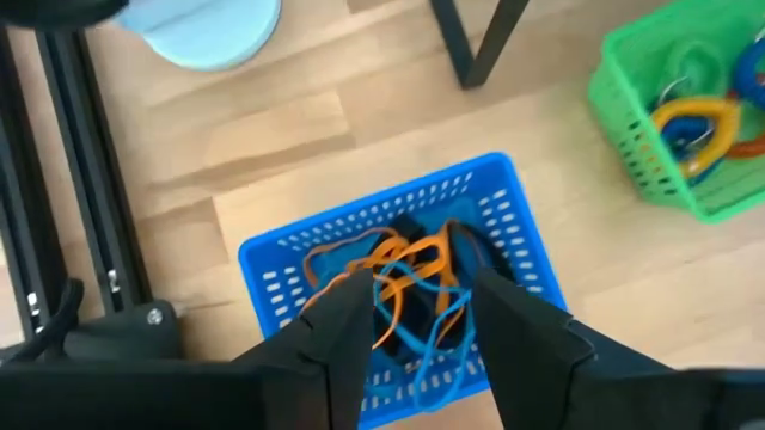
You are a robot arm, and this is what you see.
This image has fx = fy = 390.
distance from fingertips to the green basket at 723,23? ~11.4 inches
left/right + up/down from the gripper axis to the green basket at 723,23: 8.2 inches right / 3.5 inches up
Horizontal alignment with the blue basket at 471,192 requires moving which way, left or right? right
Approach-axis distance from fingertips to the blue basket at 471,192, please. ~5.6 inches
